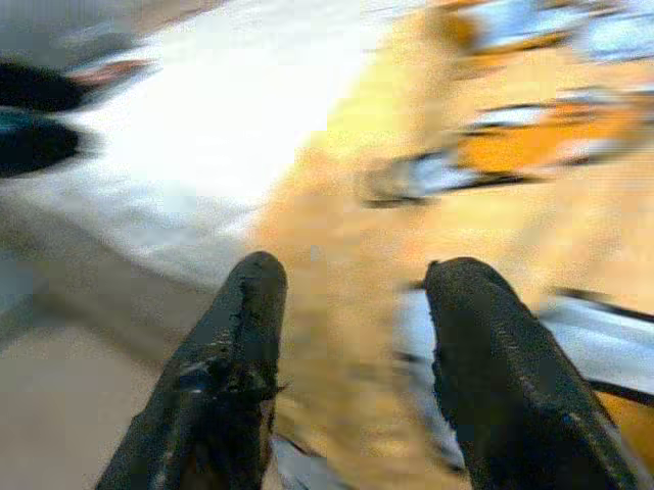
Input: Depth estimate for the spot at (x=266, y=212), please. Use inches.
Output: The spot at (x=266, y=212) sits about 15.7 in away.
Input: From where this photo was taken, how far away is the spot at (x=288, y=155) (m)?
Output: Estimated at 0.450 m.
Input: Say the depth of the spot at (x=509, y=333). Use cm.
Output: Maybe 6.8 cm.
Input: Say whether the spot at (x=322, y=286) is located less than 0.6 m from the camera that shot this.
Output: Yes.
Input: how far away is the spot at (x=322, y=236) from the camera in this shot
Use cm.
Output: Maybe 34.6 cm.
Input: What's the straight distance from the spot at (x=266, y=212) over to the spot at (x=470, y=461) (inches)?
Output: Straight line: 13.4 in.
